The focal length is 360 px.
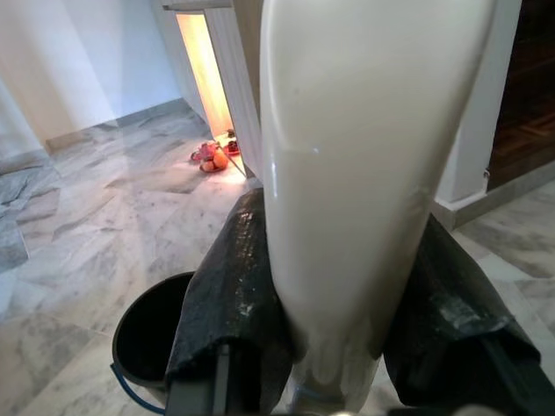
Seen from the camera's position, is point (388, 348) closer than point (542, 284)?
Yes

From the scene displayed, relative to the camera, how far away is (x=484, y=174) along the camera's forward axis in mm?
1116

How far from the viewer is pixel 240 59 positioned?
112.8 cm

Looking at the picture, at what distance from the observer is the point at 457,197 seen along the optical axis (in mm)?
1120

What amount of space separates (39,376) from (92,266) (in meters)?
0.441

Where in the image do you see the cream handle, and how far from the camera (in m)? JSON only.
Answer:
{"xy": [357, 174], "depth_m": 0.062}

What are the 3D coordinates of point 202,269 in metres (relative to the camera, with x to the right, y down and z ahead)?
(-0.014, 0.011, 0.065)

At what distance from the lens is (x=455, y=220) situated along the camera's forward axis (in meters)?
1.143

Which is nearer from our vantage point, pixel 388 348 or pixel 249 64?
pixel 388 348

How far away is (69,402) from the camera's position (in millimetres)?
917

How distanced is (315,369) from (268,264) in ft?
0.078

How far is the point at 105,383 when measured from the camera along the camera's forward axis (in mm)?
942

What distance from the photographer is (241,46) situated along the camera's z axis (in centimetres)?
107.1

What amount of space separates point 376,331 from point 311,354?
1.2 cm

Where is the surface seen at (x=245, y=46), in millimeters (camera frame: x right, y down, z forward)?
(-97, -491, 1067)

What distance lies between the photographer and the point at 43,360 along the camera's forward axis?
3.401 feet

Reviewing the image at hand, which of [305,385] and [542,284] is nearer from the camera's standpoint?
[305,385]

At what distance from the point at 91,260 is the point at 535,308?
1.469m
